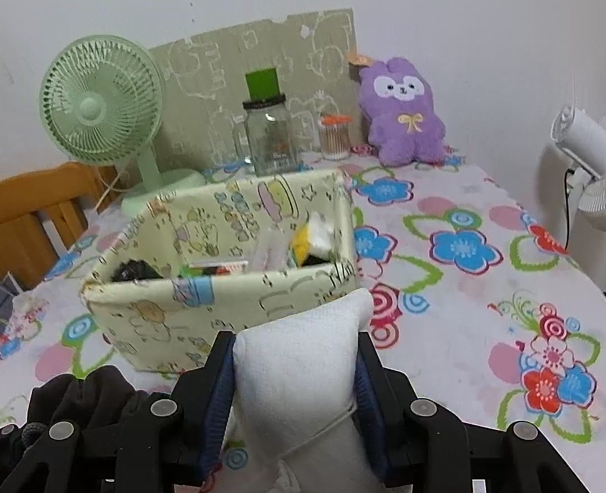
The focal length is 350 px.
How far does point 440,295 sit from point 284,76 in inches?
20.19

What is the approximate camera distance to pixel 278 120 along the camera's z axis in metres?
0.525

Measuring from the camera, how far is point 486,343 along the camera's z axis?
0.236 m

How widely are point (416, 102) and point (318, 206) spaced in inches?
13.42

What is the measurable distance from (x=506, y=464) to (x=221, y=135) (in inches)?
27.72

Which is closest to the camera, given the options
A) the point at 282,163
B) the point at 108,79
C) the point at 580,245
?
the point at 108,79

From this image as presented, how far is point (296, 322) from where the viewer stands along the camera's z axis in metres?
0.111

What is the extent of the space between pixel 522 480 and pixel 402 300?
25.0 centimetres

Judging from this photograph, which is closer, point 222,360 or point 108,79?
point 222,360

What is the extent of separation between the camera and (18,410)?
0.226 meters

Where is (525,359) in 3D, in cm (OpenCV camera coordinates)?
(16.8, 8.3, 21.3)

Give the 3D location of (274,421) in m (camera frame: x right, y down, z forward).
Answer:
(-0.008, 0.050, 0.090)

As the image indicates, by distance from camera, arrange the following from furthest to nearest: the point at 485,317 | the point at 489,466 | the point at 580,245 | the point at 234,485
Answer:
the point at 580,245
the point at 485,317
the point at 234,485
the point at 489,466

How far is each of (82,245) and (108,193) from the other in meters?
0.217

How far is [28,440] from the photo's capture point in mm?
83

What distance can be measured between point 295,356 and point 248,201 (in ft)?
0.808

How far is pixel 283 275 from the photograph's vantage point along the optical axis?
0.192m

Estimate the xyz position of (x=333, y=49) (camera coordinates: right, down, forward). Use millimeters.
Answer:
(60, -373, 583)

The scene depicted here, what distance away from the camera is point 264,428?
0.299 feet

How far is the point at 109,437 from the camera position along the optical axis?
64 mm

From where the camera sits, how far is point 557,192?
0.736m

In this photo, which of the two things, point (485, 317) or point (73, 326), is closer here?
point (485, 317)
